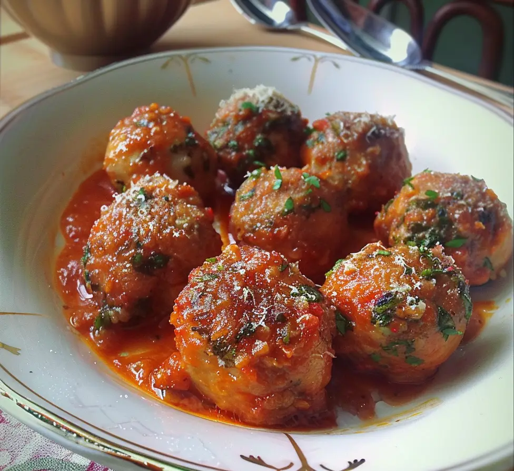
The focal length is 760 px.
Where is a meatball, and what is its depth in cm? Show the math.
Pixel: (256, 336)
Edge pixels: (213, 258), (298, 415)
Apparent span = √((298 - 213)² + (415 - 258)²) = 179 px
Physical span ≈ 4.7 cm
Depth = focal length · physical span / apparent span = 760 · 4.7 / 179 = 20.0 cm
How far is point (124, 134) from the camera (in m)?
0.267
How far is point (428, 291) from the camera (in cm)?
20.8
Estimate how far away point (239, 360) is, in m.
0.195
